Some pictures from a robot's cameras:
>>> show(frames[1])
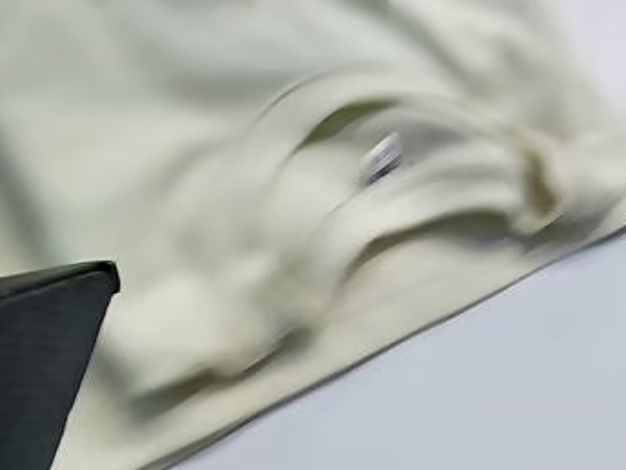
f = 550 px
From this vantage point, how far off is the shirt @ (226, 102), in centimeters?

~19.8cm.

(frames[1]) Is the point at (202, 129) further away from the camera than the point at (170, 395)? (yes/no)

Yes.

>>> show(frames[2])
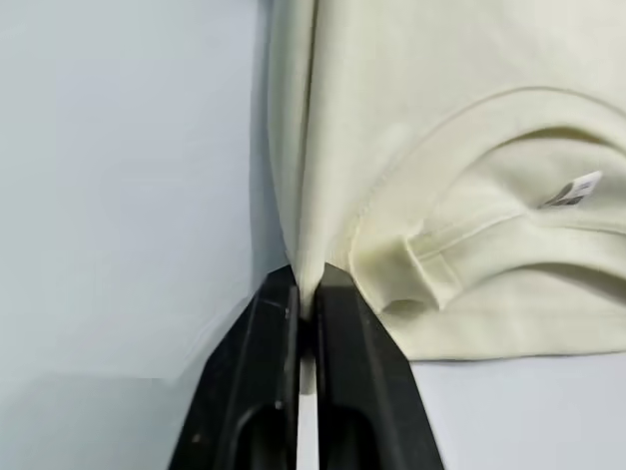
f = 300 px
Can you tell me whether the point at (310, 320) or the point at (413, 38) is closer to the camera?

The point at (310, 320).

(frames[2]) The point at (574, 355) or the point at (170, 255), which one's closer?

The point at (170, 255).

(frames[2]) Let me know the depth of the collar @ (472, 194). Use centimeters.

~11.0cm.

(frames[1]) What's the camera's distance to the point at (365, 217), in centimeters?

~20.2cm.

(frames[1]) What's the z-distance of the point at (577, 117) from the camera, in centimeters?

~27.2cm.

